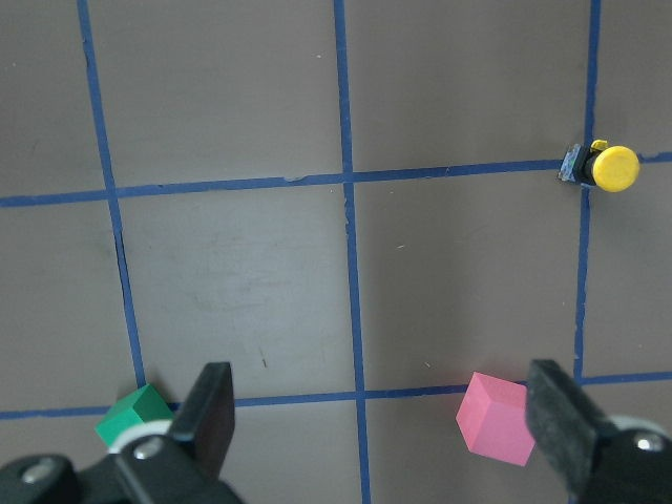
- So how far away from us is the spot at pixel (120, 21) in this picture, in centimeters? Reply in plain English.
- The spot at pixel (120, 21) sits 45.4cm from the camera.
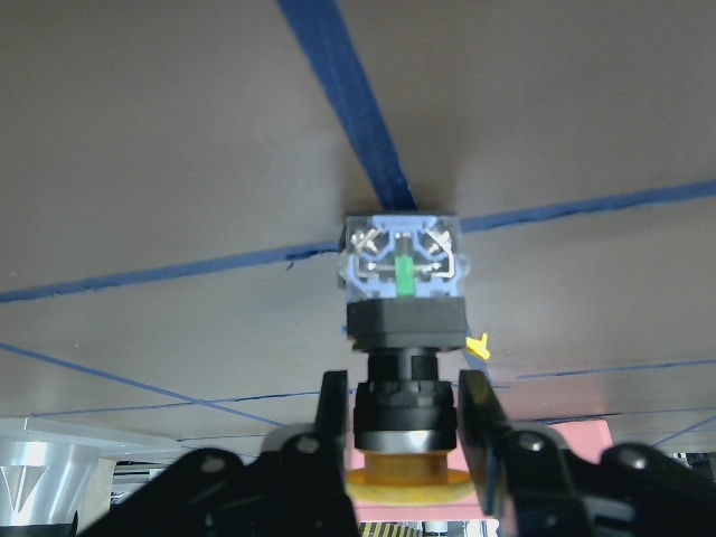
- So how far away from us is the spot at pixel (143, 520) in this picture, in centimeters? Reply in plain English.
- The spot at pixel (143, 520) sits 8.7cm from the camera.
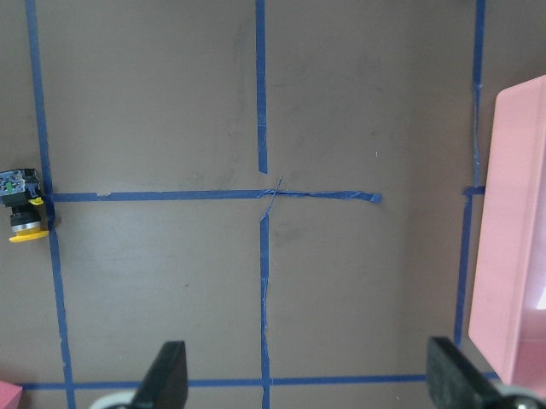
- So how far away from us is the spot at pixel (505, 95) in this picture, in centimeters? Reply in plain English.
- The spot at pixel (505, 95) sits 41.3cm from the camera.
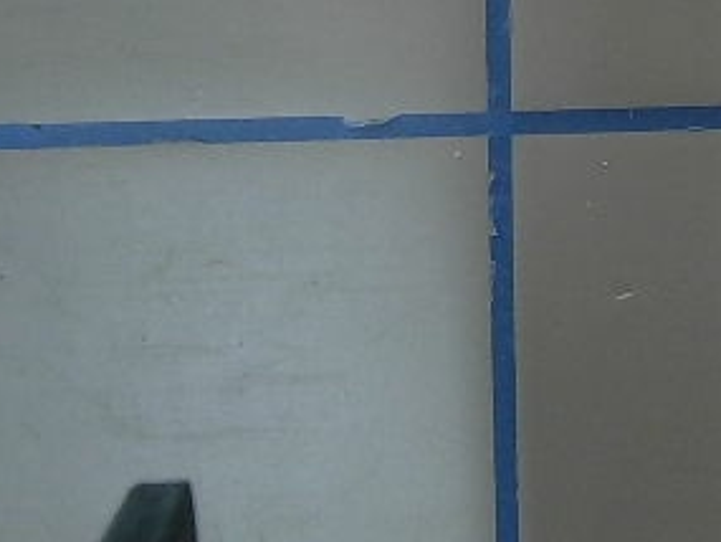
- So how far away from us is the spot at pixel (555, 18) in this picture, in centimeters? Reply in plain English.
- The spot at pixel (555, 18) sits 46.3cm from the camera.
